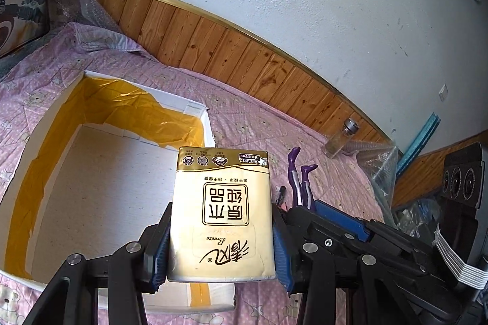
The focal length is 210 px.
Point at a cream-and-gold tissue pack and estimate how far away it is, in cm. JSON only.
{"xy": [220, 236], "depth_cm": 9.1}
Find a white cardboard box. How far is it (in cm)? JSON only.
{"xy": [108, 186], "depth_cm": 28.7}
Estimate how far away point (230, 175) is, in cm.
10.7
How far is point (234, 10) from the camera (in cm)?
55.4
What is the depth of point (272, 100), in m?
0.767
